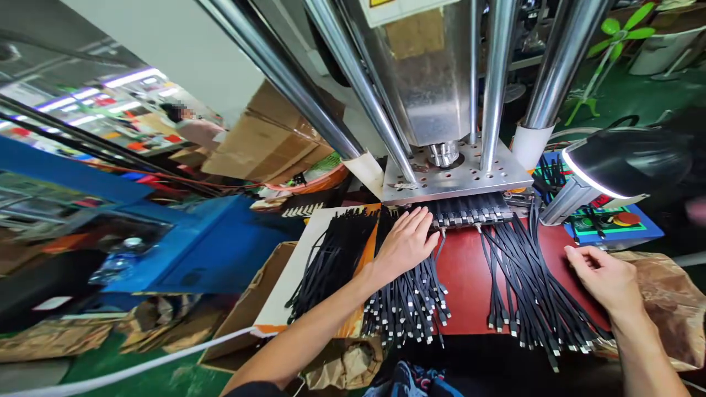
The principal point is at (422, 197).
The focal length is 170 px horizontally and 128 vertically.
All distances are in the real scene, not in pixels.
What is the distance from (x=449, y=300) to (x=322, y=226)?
17.45 inches

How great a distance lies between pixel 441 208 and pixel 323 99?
1.138ft

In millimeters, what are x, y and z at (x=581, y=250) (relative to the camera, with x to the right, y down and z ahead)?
(280, 123, 303)

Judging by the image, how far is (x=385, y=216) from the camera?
0.532 m

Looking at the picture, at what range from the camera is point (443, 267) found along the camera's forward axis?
0.385 meters

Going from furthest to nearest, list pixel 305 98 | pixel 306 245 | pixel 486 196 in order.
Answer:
1. pixel 306 245
2. pixel 486 196
3. pixel 305 98

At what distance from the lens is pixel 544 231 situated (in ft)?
1.318

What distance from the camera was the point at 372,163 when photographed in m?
0.396

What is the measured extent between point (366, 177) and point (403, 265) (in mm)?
275

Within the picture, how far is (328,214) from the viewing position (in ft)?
1.925

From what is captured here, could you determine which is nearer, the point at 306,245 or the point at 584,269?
the point at 584,269

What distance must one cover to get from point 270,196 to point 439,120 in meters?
0.839

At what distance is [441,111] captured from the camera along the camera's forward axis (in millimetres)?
245

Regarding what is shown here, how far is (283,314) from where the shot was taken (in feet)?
1.234

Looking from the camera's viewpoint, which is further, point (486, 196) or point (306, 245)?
point (306, 245)

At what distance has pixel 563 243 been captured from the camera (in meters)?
0.374

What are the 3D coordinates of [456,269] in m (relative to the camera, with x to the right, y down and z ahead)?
(0.072, 0.206, 0.377)

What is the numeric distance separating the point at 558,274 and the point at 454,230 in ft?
0.745

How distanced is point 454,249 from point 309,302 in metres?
0.324

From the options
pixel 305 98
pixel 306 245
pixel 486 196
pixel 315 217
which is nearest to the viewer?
pixel 305 98

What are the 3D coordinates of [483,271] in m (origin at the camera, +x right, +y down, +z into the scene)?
(0.126, 0.204, 0.360)

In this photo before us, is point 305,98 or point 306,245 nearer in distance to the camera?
point 305,98

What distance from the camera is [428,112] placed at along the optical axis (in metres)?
0.244
